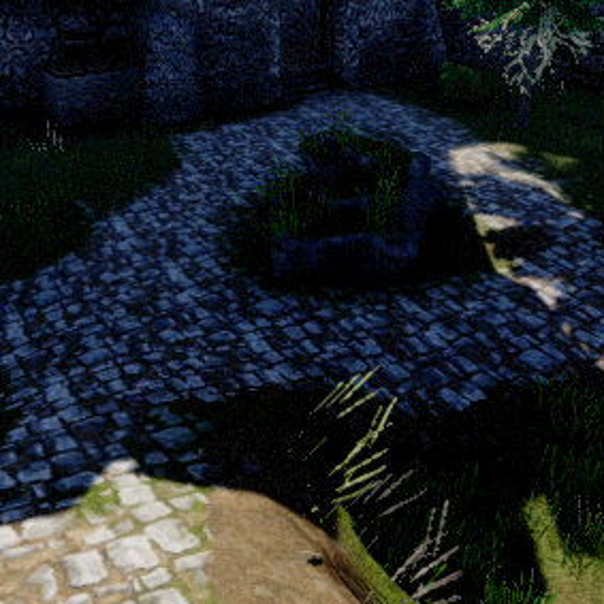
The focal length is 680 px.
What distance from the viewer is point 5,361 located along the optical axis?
955cm

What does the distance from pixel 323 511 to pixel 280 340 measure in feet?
11.9

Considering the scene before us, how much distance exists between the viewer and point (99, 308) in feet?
35.5

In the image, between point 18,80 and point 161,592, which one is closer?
point 161,592

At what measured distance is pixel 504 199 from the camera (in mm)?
14981

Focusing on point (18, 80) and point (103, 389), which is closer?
point (103, 389)

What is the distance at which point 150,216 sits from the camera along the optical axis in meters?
14.2

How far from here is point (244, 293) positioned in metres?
11.0

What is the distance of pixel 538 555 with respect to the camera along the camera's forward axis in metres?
7.26

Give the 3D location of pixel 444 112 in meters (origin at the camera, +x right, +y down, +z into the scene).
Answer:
(4.37, -5.95, 21.06)

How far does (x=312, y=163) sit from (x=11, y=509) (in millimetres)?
9363

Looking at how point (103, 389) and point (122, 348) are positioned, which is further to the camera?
point (122, 348)

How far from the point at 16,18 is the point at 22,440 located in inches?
715

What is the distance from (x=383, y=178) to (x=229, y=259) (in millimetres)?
3187

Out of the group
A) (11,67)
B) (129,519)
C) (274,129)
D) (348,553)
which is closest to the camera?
(129,519)

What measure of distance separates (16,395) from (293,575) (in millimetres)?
4860

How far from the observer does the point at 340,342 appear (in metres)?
9.95

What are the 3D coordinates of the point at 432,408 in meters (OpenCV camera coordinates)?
(1.64, 1.33, 9.09)

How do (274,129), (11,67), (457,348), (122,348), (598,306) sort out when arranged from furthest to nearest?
(11,67), (274,129), (598,306), (457,348), (122,348)

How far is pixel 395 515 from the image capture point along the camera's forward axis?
739 cm

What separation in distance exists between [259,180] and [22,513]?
12.0 m

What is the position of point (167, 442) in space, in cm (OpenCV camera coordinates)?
(-133, 134, 671)

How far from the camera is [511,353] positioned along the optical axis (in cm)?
1028
